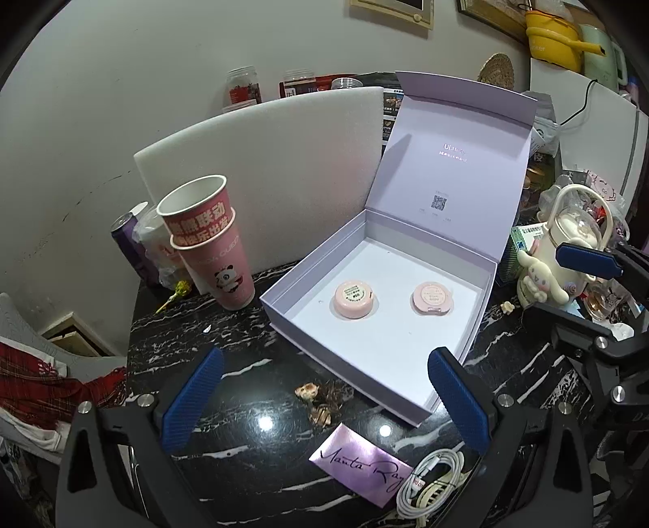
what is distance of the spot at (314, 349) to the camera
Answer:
26.3 centimeters, roughly.
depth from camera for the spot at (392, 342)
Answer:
28.3 centimeters or so.
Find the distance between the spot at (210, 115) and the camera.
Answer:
Close to 39.3 centimeters.
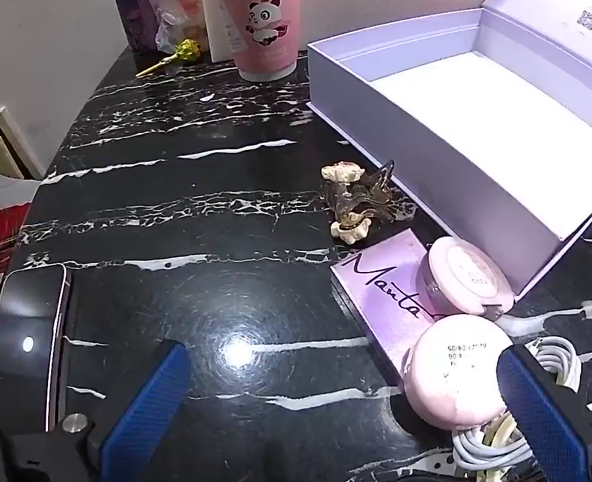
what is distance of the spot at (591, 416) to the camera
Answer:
5.8 centimeters, roughly.
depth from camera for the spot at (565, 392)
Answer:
6.9 centimeters or so.
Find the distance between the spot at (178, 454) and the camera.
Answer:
Close to 15.6 centimeters.
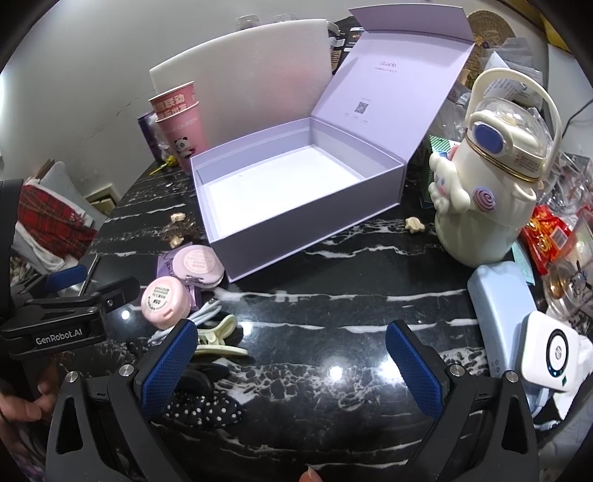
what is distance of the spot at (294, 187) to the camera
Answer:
31.1 centimeters, roughly.
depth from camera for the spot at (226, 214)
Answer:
29.5 centimeters or so.
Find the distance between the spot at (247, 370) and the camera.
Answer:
Close to 16.9 centimeters.
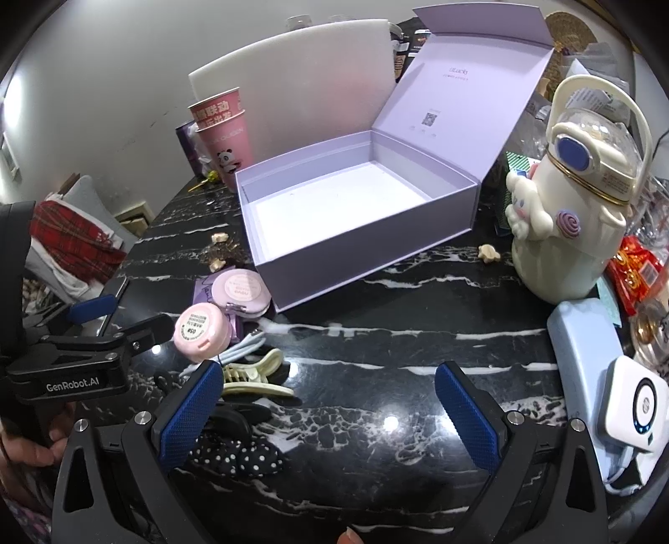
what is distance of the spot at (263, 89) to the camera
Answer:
31.6 centimeters, roughly.
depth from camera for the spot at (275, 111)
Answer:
34.8 centimeters or so.
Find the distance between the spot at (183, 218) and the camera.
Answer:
Close to 40.0 centimeters.
